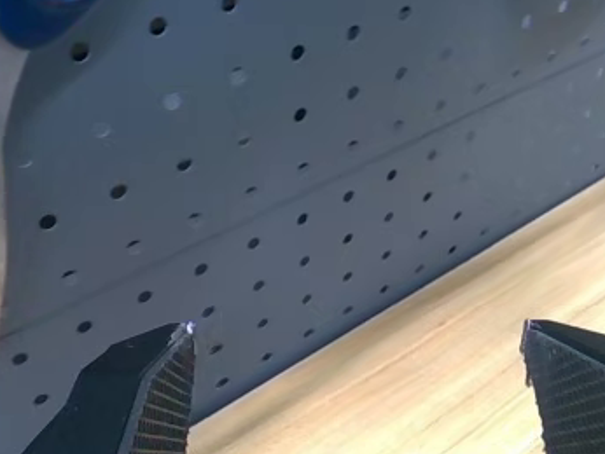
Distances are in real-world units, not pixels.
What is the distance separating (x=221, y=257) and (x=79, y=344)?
64 millimetres

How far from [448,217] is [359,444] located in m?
0.127

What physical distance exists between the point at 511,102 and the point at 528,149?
0.146 feet

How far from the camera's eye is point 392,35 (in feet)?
0.859

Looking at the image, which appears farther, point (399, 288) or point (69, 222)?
point (399, 288)

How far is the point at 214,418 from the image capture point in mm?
319

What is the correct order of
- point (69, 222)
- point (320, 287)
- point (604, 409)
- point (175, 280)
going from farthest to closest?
point (320, 287) → point (175, 280) → point (69, 222) → point (604, 409)

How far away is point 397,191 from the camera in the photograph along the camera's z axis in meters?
0.322

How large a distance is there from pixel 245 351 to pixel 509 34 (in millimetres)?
184

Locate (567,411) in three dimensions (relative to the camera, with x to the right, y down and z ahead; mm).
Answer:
(36, 25, 91)

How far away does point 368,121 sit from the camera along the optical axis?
0.282 metres

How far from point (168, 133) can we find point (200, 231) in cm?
4.7

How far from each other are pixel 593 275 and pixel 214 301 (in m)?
0.214

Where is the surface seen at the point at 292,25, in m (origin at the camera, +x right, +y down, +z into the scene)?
(-0.003, -0.066, 0.231)

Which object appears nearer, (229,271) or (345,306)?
(229,271)

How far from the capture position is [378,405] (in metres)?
0.320

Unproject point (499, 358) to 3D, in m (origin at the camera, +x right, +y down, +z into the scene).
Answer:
(0.097, 0.065, 0.336)

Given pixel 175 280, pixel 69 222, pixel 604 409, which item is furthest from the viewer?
pixel 175 280

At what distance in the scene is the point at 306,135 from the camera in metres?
0.266

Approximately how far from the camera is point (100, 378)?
0.081m

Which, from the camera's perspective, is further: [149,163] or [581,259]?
[581,259]

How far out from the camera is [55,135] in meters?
0.202

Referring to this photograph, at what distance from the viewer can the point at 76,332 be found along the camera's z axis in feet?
0.831
